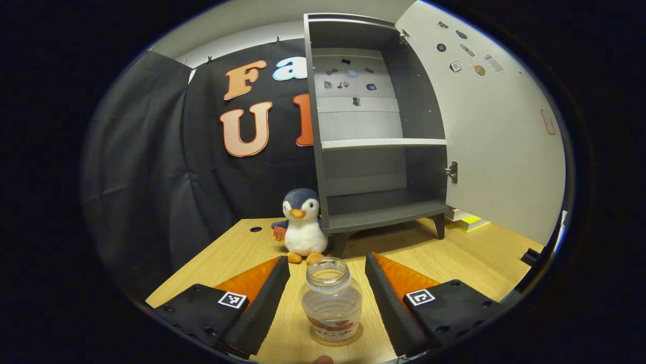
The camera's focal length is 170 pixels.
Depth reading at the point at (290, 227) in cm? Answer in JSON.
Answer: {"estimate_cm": 42.8}
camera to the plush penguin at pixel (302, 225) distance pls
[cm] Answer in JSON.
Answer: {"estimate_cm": 41.3}
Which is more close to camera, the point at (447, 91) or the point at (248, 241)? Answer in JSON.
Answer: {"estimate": "point at (447, 91)"}
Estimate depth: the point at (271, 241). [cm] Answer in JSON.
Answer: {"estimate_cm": 55.2}
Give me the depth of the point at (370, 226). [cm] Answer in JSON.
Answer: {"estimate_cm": 35.5}
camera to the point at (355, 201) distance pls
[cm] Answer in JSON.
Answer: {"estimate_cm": 52.3}
